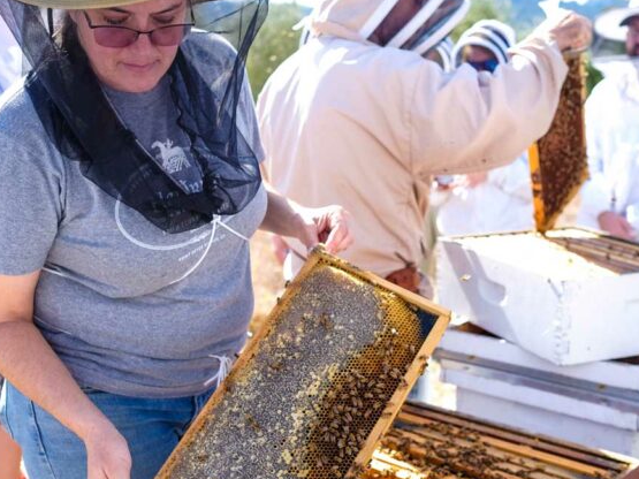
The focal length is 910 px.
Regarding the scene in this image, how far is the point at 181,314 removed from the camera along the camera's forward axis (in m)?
2.24

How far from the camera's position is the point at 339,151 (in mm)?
3292

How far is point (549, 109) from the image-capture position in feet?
10.8

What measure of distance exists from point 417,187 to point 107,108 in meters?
1.68

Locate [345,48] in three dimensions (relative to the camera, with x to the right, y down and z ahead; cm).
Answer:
(10, -69, 332)

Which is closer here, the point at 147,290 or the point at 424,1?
the point at 147,290

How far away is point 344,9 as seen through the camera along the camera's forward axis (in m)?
3.37

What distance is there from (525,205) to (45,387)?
156 inches

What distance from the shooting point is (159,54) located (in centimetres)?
212

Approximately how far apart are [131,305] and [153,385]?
0.71 ft

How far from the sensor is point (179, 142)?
2.21 metres

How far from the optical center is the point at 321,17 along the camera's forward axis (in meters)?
3.45

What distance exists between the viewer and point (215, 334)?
2335 mm

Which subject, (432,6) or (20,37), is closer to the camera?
(20,37)

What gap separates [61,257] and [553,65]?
197 centimetres

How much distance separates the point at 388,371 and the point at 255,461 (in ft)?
1.20

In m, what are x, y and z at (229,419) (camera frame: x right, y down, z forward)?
(-0.21, 0.42, 2.11)

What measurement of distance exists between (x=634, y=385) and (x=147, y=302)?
167 cm

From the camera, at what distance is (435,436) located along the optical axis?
2736 mm

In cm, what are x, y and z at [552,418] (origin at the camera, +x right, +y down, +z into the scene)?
(81, 62, 315)

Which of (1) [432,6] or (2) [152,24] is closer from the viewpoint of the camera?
(2) [152,24]
